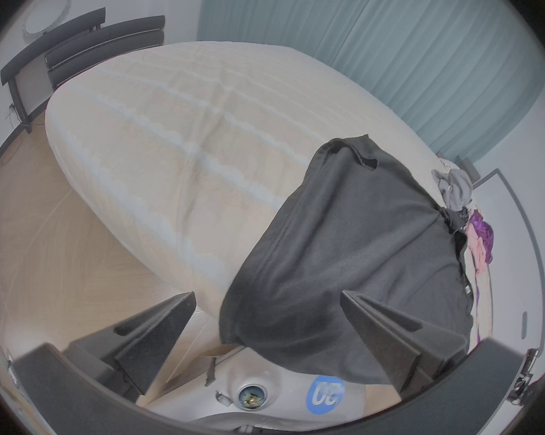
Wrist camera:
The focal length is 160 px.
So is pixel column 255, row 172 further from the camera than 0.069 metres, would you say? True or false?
True
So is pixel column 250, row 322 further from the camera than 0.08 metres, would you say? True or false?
True
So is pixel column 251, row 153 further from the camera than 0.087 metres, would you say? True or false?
True
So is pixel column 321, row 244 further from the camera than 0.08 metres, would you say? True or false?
True
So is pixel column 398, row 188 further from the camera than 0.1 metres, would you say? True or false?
True
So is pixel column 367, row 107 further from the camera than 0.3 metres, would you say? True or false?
True
